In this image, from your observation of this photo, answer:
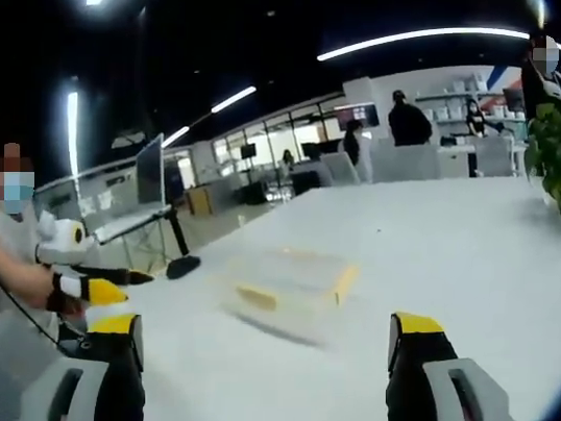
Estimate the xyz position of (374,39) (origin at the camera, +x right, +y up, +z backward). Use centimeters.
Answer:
(170.7, 296.1, -270.7)

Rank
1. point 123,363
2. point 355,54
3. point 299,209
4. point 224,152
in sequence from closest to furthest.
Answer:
point 123,363 < point 299,209 < point 355,54 < point 224,152

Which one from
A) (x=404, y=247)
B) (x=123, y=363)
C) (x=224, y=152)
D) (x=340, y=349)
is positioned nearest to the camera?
(x=123, y=363)

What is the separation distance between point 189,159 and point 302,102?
3313 mm

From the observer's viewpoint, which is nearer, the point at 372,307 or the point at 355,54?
the point at 372,307

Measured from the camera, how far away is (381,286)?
1.002 feet

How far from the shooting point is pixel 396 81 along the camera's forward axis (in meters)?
4.208

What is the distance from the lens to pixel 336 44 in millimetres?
3167

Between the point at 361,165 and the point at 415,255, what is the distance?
6.704ft

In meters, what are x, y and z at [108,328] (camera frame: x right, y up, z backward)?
(-0.077, -0.055, -0.067)

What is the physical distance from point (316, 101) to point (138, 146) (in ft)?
15.224

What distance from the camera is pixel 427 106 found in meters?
3.942

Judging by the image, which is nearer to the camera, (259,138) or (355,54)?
(355,54)

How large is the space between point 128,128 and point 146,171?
168.26 inches

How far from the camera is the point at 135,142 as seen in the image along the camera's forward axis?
420.9cm

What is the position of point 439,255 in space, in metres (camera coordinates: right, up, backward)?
(0.295, -0.082, -0.324)

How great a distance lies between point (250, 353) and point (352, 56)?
5625 mm

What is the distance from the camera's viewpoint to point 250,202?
5.053m

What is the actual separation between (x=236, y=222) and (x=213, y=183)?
1450 millimetres

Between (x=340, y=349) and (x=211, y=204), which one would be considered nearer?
(x=340, y=349)

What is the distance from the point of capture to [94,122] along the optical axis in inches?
106.77

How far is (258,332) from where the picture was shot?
0.268 m

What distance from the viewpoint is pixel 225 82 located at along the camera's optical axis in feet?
12.516
